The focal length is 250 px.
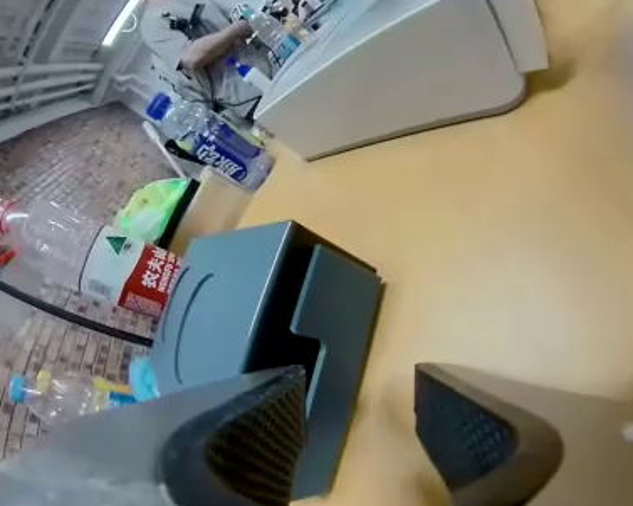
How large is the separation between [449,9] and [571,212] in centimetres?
10.7

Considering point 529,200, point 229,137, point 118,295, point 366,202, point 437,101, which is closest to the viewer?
point 529,200

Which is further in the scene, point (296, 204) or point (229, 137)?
point (229, 137)

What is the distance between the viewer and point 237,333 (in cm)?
11.9

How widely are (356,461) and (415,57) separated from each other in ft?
0.715

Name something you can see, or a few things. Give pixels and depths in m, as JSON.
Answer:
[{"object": "grey box", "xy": [220, 298], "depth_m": 0.152}, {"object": "drawer", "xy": [336, 347], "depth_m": 0.122}]

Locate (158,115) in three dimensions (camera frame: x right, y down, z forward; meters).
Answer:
(-0.232, -0.191, 0.309)

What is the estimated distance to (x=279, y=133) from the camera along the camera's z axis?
0.242m

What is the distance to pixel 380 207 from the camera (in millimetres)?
170

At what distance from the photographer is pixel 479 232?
0.108 m

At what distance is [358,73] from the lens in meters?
0.137

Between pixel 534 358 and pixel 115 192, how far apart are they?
2.496m

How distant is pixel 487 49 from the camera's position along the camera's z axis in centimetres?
8.3

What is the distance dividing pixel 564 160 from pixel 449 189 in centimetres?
6.4

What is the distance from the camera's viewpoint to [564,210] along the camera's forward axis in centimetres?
7.8

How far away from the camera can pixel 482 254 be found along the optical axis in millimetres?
103

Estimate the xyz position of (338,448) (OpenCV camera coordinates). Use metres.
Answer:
(0.009, 0.105, 0.118)

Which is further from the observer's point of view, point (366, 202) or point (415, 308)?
point (366, 202)
